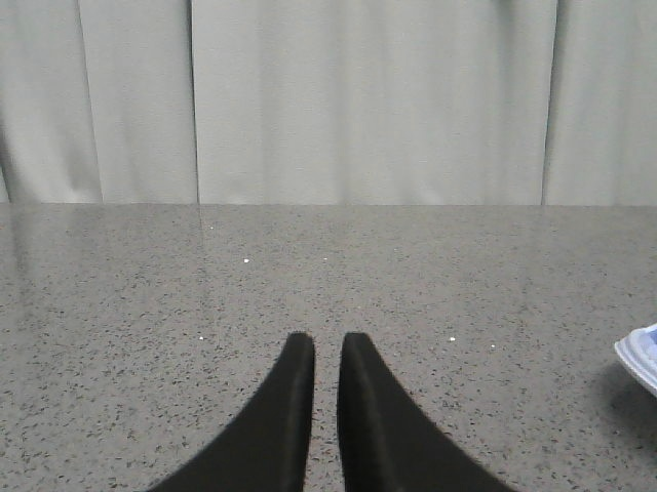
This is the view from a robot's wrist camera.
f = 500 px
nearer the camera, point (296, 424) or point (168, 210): Point (296, 424)
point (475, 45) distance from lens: 59.1 cm
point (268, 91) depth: 59.7 cm
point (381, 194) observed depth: 65.5 cm
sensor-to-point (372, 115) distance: 63.1 cm
